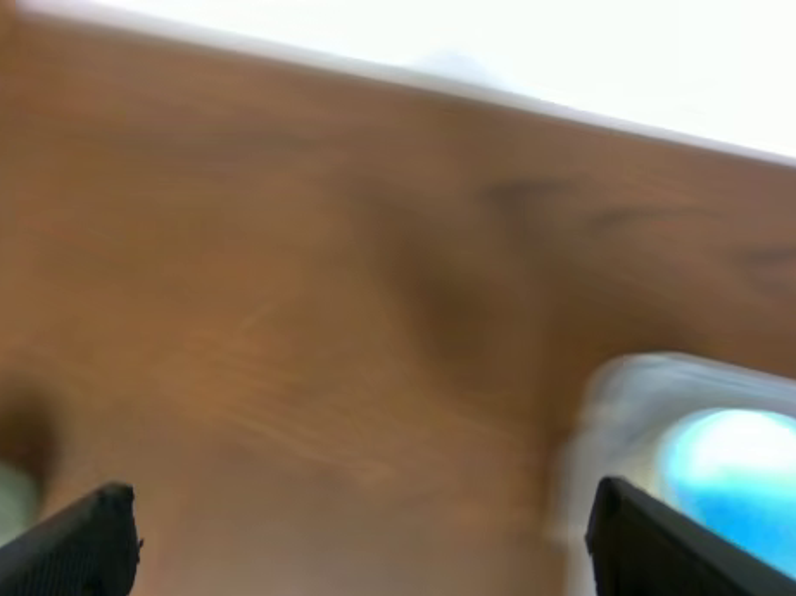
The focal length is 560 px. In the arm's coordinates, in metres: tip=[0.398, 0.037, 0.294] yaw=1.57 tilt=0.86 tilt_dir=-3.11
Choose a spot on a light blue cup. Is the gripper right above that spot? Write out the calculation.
Light blue cup: pixel (758, 477)
Going straight down, the gripper lands at: (365, 542)
Gap right in the image: about 0.189 m
Gap up in the image: about 0.027 m
Image right, in the arm's axes = (cos(yaw), sin(yaw)) = (cos(1.57), sin(1.57)) = (0.001, 1.000)
Image up, in the arm's axes = (-sin(yaw), cos(yaw)) = (-1.000, 0.001)
Move = gap right * image right + gap up * image up = 0.189 * (0.001, 1.000) + 0.027 * (-1.000, 0.001) = (-0.027, 0.189) m
New position = tip + move = (0.398, 0.037) + (-0.027, 0.189) = (0.371, 0.226) m
Length of the move = sqrt((-0.027)^2 + 0.189^2) = 0.191 m
Lined up (within 0.02 m)? 0.191 >= 0.02, so no
